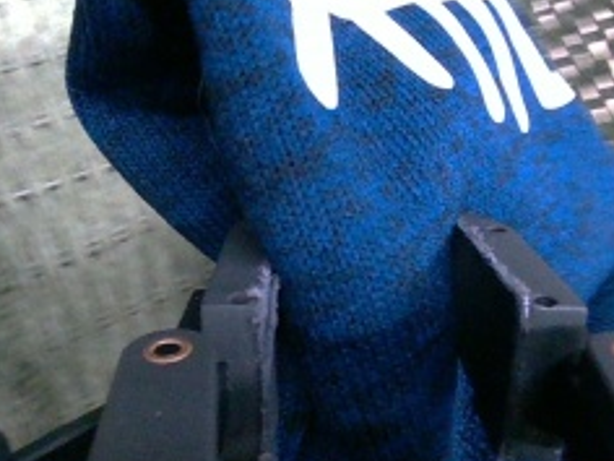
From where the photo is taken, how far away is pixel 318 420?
9.4 centimetres

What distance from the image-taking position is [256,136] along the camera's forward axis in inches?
3.55

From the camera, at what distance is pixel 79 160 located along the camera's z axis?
8.28 inches

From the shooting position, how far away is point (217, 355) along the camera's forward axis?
0.239 ft

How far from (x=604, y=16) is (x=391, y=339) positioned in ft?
0.655

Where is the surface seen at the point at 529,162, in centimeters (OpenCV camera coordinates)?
(5.6, -1.7, 14.1)

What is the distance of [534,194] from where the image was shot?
0.445ft

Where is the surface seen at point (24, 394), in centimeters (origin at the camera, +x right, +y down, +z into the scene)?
(-9.3, 5.4, 18.7)

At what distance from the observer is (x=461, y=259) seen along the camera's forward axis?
0.095 meters

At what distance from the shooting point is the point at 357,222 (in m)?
0.089

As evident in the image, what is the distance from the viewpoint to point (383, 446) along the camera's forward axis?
0.092 m

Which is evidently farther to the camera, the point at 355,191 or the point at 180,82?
the point at 180,82

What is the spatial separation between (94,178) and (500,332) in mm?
172

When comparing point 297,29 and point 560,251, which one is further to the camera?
point 560,251

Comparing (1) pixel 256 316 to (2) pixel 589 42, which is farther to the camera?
(2) pixel 589 42

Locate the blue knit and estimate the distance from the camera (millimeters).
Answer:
(365, 173), 93 millimeters
